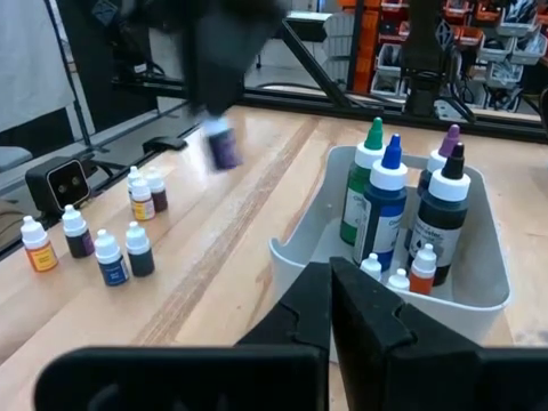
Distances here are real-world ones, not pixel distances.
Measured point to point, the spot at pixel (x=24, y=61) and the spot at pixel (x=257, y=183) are 233 centimeters apart.
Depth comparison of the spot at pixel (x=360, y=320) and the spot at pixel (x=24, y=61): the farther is the spot at pixel (x=24, y=61).
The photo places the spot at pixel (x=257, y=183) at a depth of 47 centimeters.
